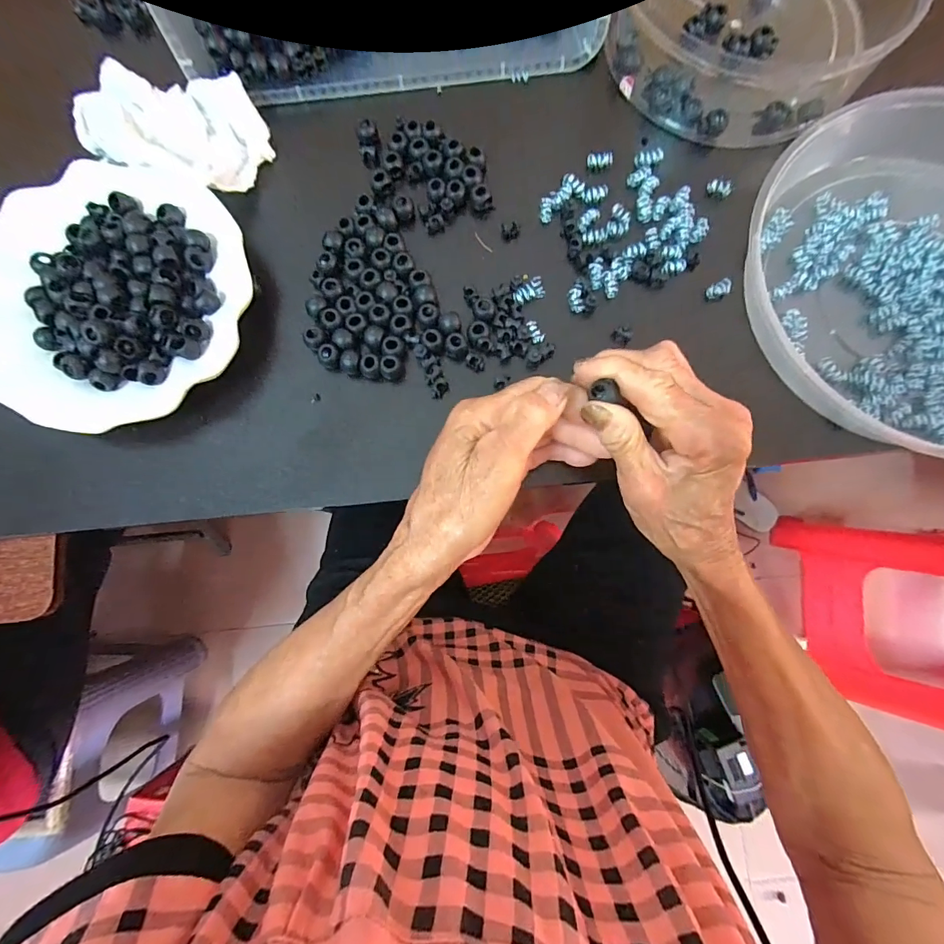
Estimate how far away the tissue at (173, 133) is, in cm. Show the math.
Edges: (73, 99), (275, 153)
True size ≈ 14.6 cm
Size in the image = √((275 - 73)² + (153 - 99)²) = 209 px
Focal length ≈ 440 px
Distance from the camera = focal length × true size / size in the image = 440 × 14.6 / 209 = 30.7 cm
